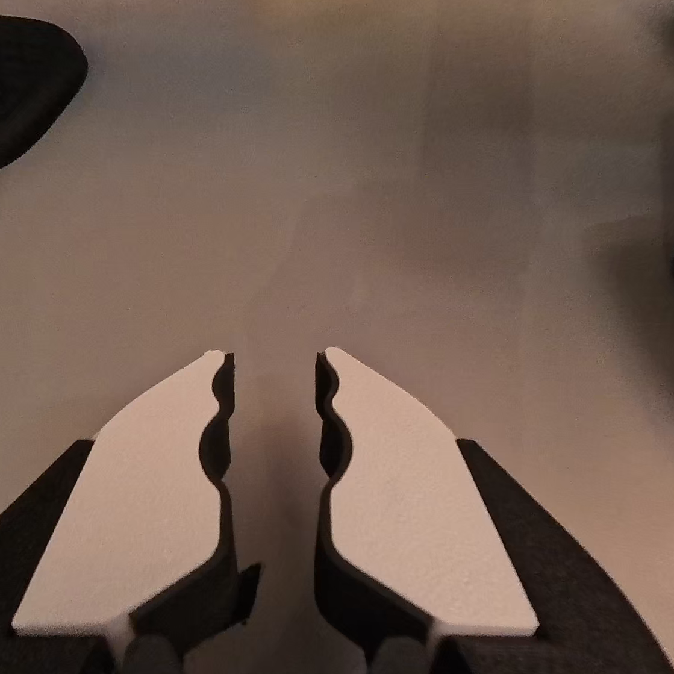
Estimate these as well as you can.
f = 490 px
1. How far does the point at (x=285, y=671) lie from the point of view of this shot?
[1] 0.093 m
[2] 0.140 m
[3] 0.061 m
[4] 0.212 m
[2] 0.140 m
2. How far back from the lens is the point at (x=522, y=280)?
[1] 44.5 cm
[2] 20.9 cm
[2] 20.9 cm
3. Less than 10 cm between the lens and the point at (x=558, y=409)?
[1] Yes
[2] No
[2] No
